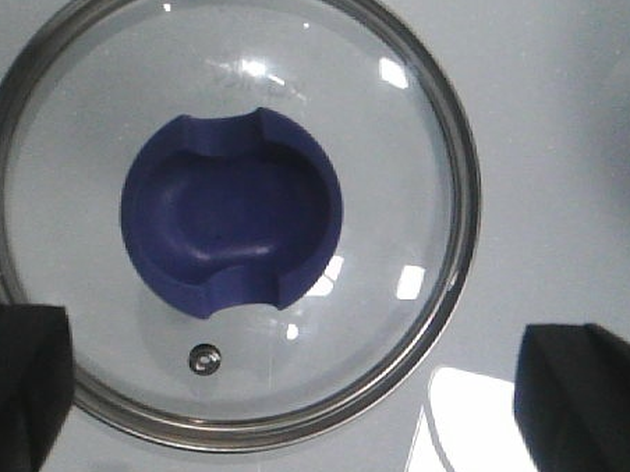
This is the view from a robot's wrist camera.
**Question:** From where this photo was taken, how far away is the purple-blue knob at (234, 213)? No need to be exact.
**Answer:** Around 19 cm

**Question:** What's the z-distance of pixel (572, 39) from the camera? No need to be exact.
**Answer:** Around 25 cm

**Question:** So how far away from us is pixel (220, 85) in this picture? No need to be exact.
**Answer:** Around 23 cm

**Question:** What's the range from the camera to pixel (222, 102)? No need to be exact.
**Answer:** Around 23 cm

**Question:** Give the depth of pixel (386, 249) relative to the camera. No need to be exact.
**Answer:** Around 24 cm

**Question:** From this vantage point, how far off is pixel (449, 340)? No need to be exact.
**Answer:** Around 25 cm

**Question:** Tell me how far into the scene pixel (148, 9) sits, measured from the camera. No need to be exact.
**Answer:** Around 23 cm

